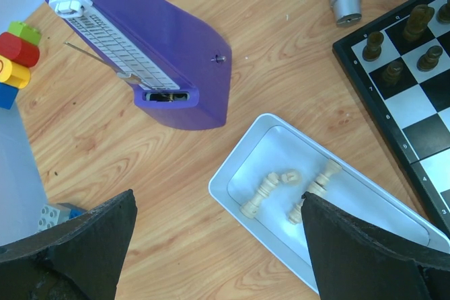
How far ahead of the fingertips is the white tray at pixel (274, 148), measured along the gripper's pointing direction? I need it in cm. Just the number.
13.7

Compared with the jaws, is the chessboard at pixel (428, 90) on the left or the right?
right

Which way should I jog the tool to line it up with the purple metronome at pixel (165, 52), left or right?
left

